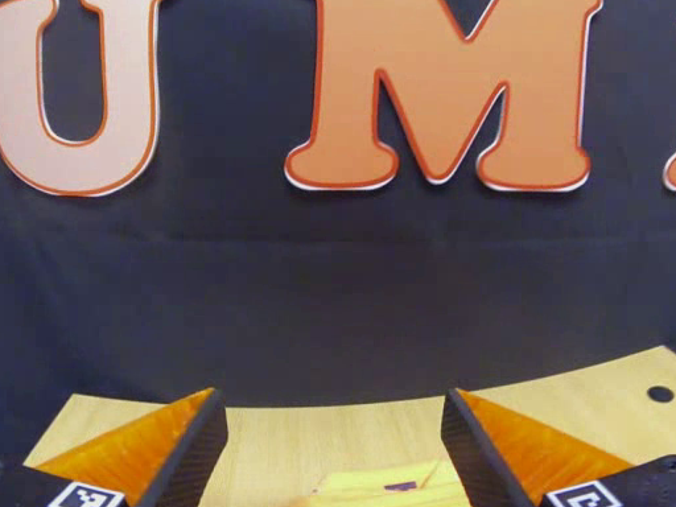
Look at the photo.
the point at (x=91, y=477) / the point at (x=291, y=58) distance (centimetres) = 43.2
the point at (x=145, y=116) distance from viewpoint (centimetres) = 41.5
estimated depth of the point at (x=56, y=49) (centimetres) = 37.7
the point at (x=291, y=58) depth (from camera) (centimetres) = 39.5
depth margin the point at (x=61, y=56) over the point at (x=91, y=477) (centimetres) = 29.8
